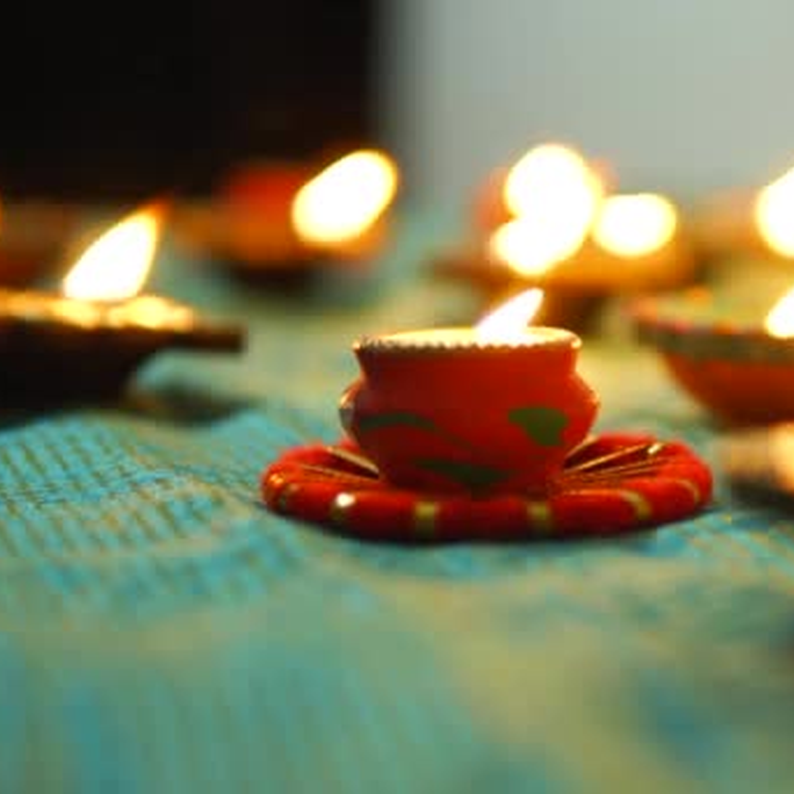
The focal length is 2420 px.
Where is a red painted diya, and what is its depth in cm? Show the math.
Pixel: (549, 514)
Opposite edges: (265, 500), (706, 491)
Span in the image = sqrt((706 - 265)^2 + (500 - 491)^2) = 441 px
Actual span: about 7.3 cm
Distance = focal length * actual span / span in the image = 2420 * 7.3 / 441 = 40.1 cm
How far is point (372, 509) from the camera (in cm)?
38.9
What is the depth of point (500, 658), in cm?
32.8
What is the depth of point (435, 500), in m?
0.394
